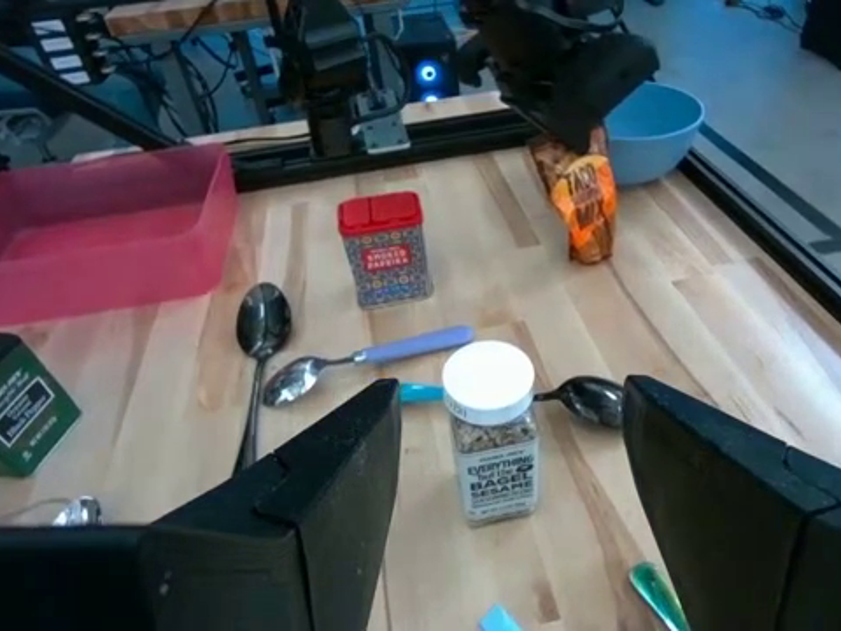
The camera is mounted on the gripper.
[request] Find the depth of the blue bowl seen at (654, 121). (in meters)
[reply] 0.627 metres.
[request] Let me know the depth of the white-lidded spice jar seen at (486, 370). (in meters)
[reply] 0.279 metres.
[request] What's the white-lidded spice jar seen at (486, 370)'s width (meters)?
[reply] 0.041 metres.
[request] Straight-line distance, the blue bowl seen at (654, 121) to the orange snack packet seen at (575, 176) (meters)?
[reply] 0.214 metres.
